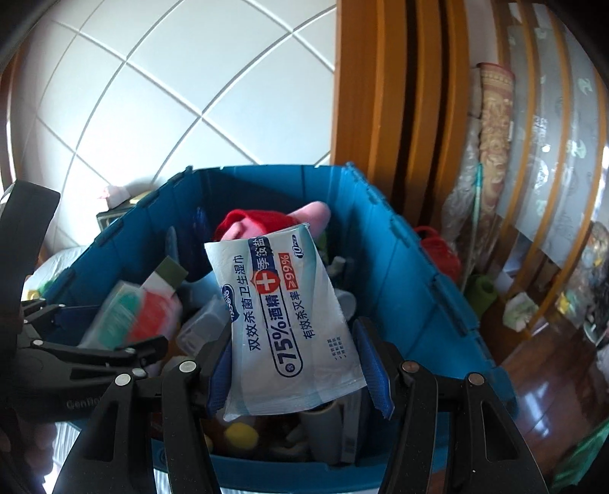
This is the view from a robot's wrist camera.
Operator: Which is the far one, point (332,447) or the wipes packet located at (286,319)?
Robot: Point (332,447).
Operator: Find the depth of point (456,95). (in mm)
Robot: 523 millimeters.
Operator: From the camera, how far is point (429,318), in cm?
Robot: 17.8 centimeters.
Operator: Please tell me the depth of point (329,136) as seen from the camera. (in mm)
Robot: 735 millimeters.
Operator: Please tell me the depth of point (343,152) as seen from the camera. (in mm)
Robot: 672 millimeters.
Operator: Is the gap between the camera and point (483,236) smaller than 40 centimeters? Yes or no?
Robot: No.
